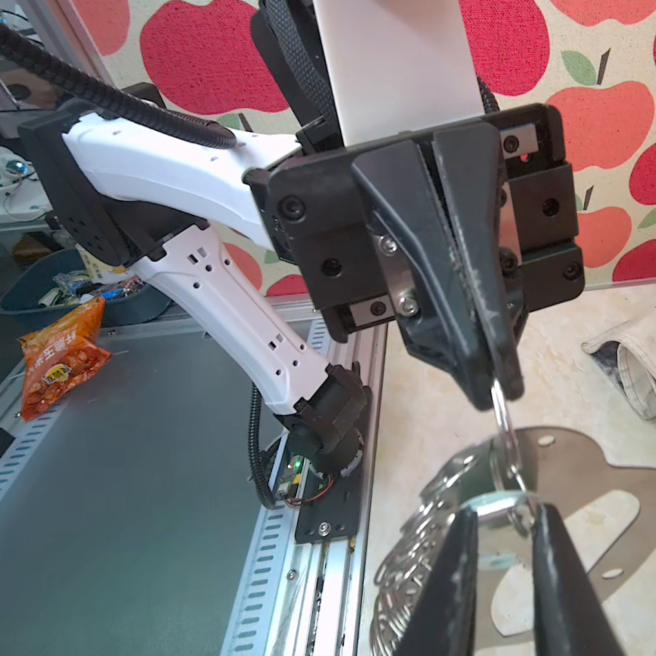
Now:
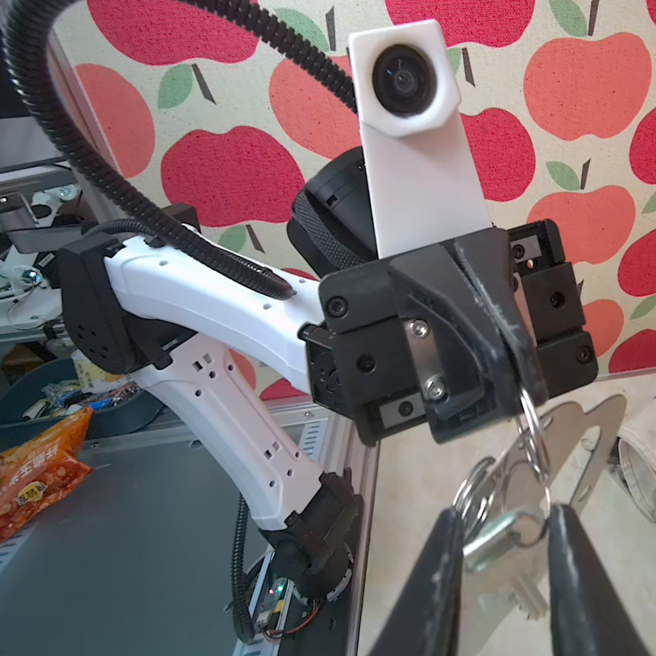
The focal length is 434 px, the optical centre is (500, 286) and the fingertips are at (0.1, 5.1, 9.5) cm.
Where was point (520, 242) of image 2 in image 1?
[514, 132]
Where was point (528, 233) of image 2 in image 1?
[524, 120]
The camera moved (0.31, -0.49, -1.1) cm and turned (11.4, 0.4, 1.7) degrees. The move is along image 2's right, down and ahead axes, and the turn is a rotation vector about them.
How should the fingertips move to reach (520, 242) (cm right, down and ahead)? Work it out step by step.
Match in image 1: (514, 132)
Lens distortion: small, but non-square pixels can throw off triangulation
Depth ≈ 16.8 cm
Right of the camera = (x - centre x) * depth / focal length = (520 - 500) * 16.8 / 434 = 0.8 cm
Down from the camera = (y - centre y) * depth / focal length = (242 - 286) * 16.8 / 434 = -1.7 cm
Offset = (right, down, depth) - fingertips = (0.8, -1.7, 16.8) - (0.1, 5.1, 9.5) = (0.7, -6.8, 7.3) cm
Between the fingers? no
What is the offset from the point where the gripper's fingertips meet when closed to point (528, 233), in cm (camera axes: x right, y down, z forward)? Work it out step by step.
Match in image 1: (524, 120)
Lens distortion: small, but non-square pixels can throw off triangulation
Depth ≈ 16.8 cm
Right of the camera ≈ 1.1 cm
Down from the camera ≈ -1.9 cm
Offset = (right, down, depth) - fingertips = (1.1, -1.9, 16.8) - (0.1, 5.1, 9.5) = (1.0, -7.0, 7.3) cm
Between the fingers? no
